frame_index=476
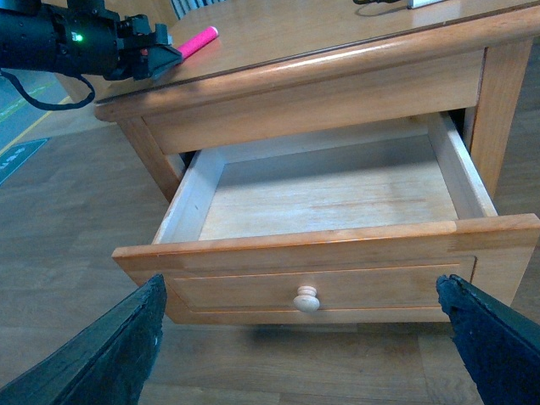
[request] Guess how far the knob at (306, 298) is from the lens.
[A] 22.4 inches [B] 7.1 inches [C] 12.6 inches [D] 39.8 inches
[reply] C
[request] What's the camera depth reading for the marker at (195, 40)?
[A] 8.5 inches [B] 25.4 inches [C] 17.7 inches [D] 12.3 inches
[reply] C
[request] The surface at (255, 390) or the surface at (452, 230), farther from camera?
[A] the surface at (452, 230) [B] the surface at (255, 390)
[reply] B
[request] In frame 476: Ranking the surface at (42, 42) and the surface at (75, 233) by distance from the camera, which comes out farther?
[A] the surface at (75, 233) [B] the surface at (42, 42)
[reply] A
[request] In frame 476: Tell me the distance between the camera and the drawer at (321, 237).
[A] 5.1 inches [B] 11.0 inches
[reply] B
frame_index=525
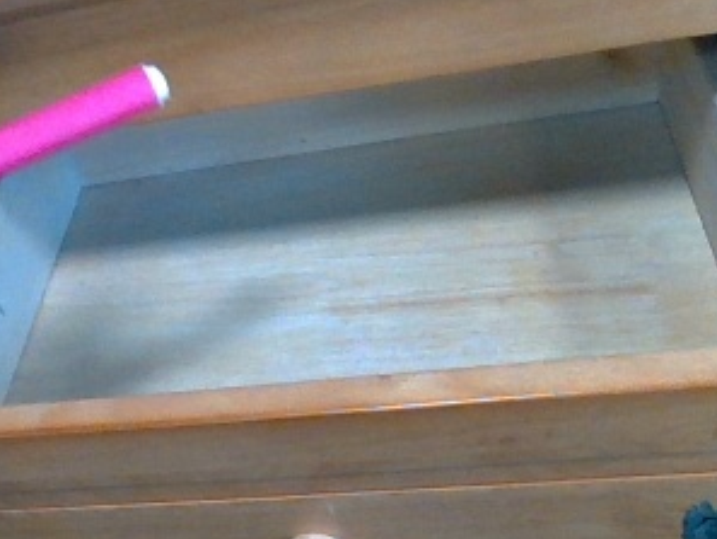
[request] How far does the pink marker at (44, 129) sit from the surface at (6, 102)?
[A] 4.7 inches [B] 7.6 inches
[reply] A
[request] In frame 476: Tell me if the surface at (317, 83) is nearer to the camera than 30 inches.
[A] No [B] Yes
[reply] B
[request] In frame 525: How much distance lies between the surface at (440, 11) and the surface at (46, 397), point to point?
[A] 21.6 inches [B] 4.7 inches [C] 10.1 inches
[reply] C
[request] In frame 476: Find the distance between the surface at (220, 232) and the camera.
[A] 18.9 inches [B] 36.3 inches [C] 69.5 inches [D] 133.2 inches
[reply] A
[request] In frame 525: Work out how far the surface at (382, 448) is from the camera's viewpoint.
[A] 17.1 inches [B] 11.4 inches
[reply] B
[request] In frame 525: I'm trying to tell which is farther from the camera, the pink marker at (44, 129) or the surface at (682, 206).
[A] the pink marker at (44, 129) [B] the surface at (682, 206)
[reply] B
